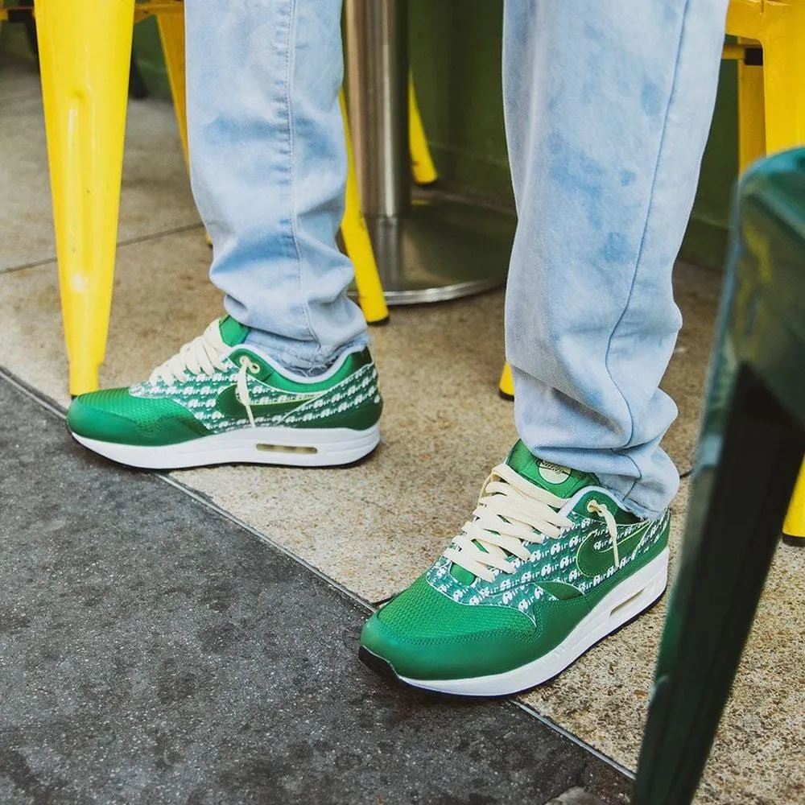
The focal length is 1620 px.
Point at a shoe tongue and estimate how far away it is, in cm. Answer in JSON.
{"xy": [538, 478], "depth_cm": 122.7}
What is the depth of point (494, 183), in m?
2.347
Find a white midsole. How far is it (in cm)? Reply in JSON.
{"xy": [249, 448], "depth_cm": 150.5}
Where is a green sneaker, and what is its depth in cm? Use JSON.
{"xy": [233, 410], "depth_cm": 148.7}
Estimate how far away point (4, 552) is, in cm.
136.1
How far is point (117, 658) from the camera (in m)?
1.234
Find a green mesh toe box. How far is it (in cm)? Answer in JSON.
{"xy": [447, 637], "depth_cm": 118.4}
